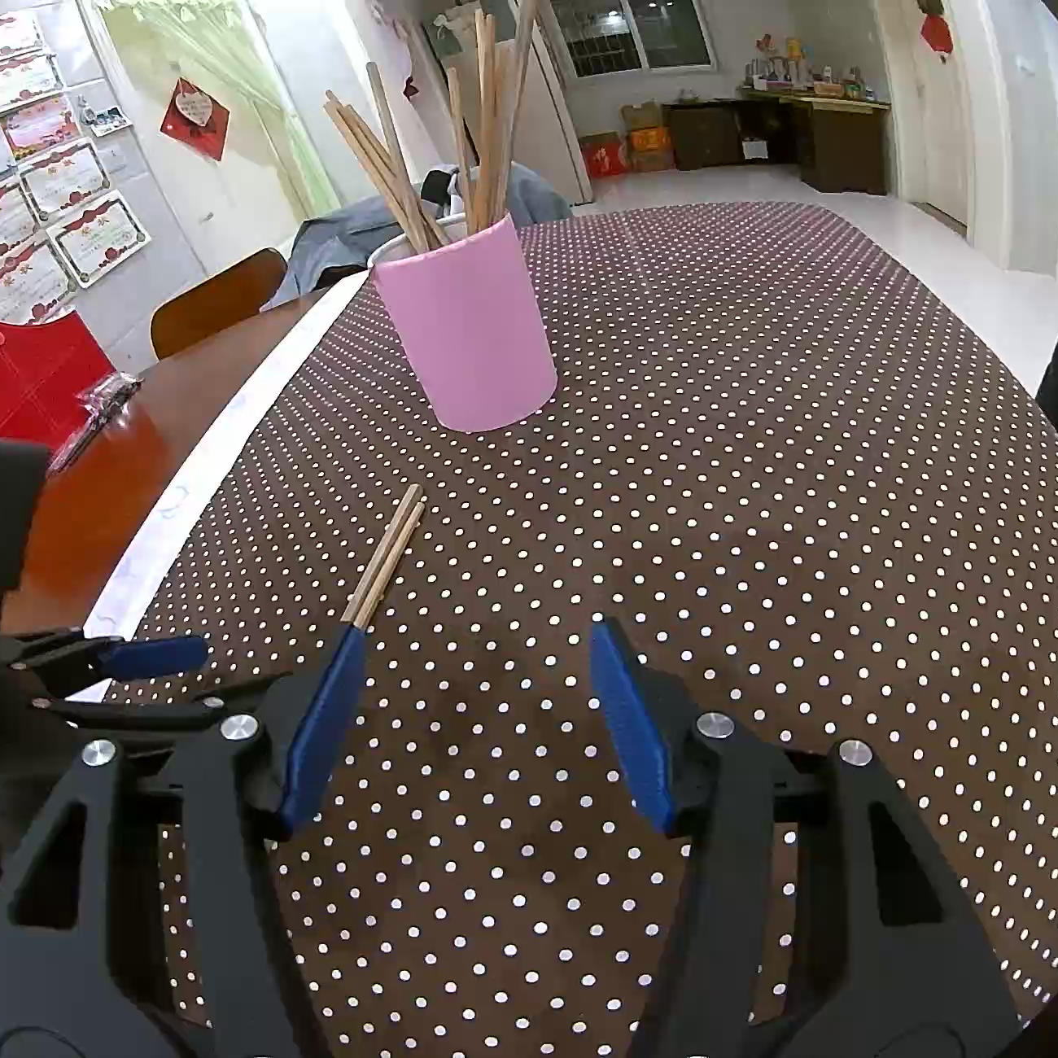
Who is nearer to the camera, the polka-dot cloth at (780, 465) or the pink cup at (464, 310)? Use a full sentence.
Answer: Comparing how far the polka-dot cloth at (780, 465) and the pink cup at (464, 310) are from the camera, the nearer is the polka-dot cloth.
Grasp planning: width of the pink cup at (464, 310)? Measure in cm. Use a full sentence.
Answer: The real width of the pink cup at (464, 310) is roughly 7.5cm.
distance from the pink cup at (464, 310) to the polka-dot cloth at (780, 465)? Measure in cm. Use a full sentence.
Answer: The pink cup at (464, 310) and the polka-dot cloth at (780, 465) sit about 16.7cm from each other.
